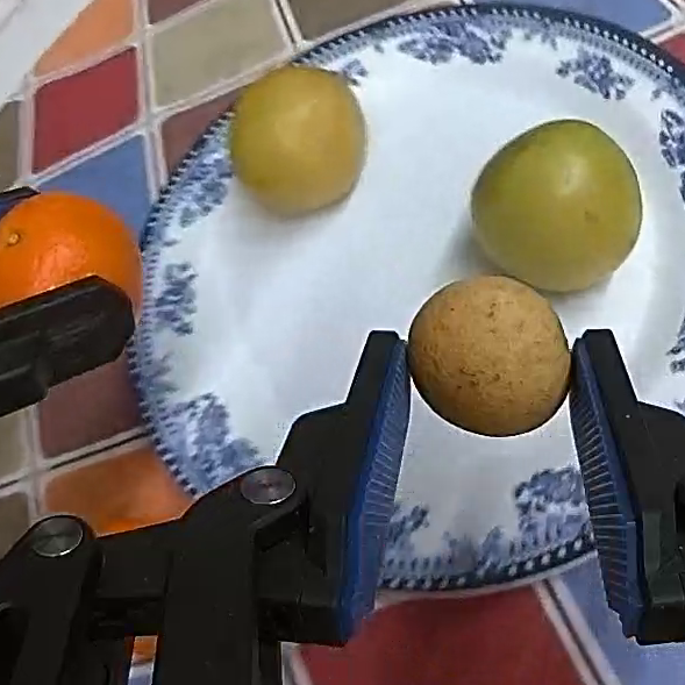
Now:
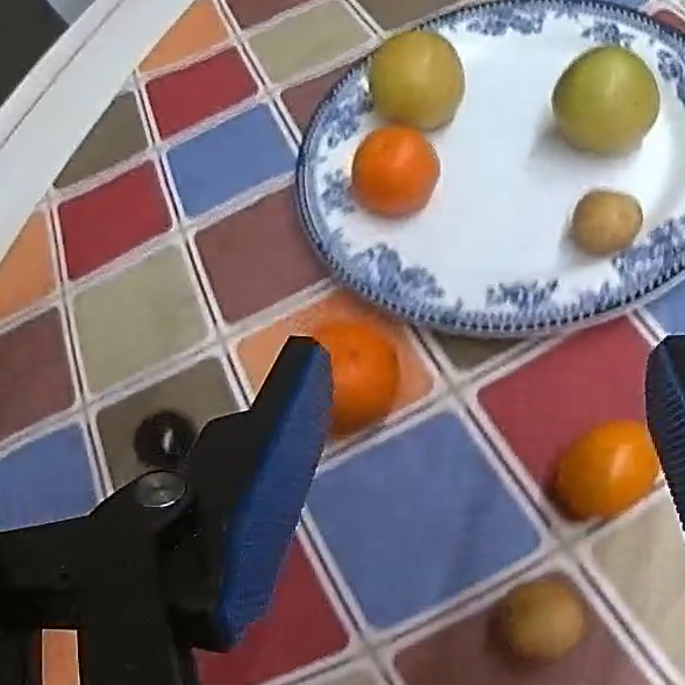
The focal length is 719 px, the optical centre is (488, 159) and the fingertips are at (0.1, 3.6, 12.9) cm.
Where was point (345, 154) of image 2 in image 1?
[199, 237]
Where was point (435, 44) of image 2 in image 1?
[321, 91]
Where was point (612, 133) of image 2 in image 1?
[556, 262]
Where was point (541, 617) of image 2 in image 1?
out of view
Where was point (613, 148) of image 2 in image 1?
[557, 283]
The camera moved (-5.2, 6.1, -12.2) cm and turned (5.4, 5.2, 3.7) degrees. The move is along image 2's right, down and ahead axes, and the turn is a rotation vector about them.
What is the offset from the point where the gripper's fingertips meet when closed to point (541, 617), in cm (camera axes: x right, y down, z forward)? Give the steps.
In image 1: out of view, so can't triangulate
Depth ≈ 18.4 cm
Right of the camera ≈ 1.6 cm
Down from the camera ≈ 13.8 cm
Offset = (right, down, depth) − fingertips = (1.6, 13.8, 18.4) − (0.1, 3.6, 12.9) = (1.5, 10.2, 5.5) cm
Between the fingers? no
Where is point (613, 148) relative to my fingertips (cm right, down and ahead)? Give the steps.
In image 1: (557, 283)
Lens distortion: small
Corrected for the turn = (557, 283) rotated by (-5.4, -5.2, -3.7) degrees = (502, 351)
Shift in y = 351 − 148 = 203 px
Pixels from centre = 351 − 159 = 192 px
Depth = (focal length × move down − pixels from centre × move ahead) / shift = (719 × 6.1 − 192 × (-12.2)) / 203 = (4385.9 − (-2342.4)) / 203 = 6728.3 / 203 = 33.1 cm
Right of the camera = (x − centre x) × depth / focal length = (613 − 488) × 33.1 / 719 = 5.8 cm
Down from the camera = (y − centre y) × depth / focal length = (148 − 159) × 33.1 / 719 = -0.5 cm
Offset = (right, down, depth) − fingertips = (5.8, -0.5, 33.1) − (0.1, 3.6, 12.9) = (5.7, -4.1, 20.2) cm
Between the fingers? no
